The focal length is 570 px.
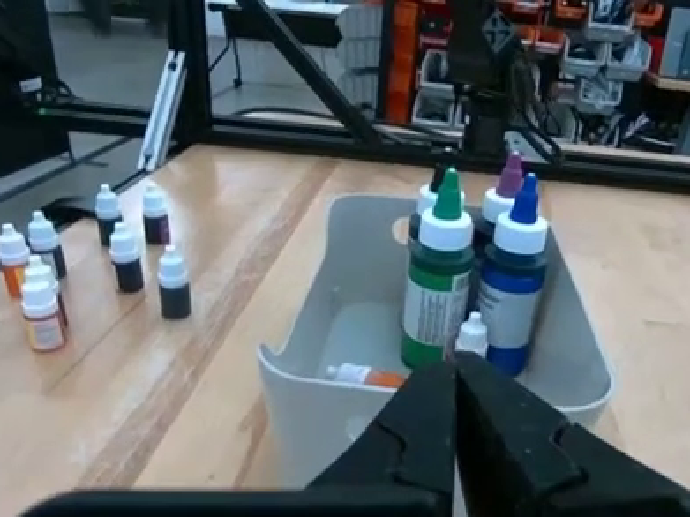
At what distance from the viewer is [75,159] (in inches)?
112.31

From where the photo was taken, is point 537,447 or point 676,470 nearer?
point 537,447

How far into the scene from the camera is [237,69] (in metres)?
3.53

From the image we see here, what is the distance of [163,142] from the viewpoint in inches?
25.91

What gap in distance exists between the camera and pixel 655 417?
31.0 centimetres

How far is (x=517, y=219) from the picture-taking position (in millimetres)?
299

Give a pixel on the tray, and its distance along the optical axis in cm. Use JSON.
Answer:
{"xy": [300, 352], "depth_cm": 29.8}

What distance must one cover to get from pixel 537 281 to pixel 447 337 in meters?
0.06

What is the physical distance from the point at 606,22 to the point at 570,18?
0.13 meters

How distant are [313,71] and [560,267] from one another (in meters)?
0.45

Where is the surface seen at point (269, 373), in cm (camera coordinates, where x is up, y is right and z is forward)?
(-4.1, -2.7, 21.1)

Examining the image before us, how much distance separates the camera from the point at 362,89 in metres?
2.38

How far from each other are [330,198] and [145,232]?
189mm

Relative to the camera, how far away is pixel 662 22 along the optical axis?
188.4cm

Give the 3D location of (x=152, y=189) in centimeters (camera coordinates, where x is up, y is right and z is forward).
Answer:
(5.4, -15.1, 47.3)

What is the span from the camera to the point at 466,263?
0.999 feet

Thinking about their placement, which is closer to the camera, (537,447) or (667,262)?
(537,447)

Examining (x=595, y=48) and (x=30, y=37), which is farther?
(x=595, y=48)
